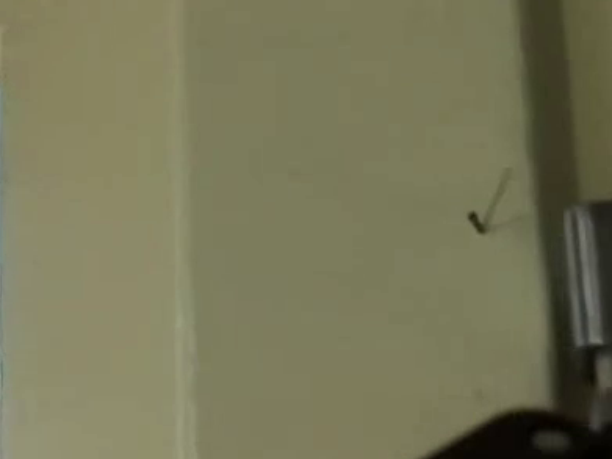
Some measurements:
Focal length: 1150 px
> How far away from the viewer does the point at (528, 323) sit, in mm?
Its depth is about 260 millimetres.
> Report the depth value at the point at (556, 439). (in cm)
Around 11.6 centimetres.
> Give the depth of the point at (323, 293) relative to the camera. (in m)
Roughly 0.276 metres from the viewpoint.
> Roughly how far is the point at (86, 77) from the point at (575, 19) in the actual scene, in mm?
Looks like 224 millimetres.
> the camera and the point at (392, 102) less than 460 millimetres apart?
Yes
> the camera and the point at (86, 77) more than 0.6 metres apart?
No
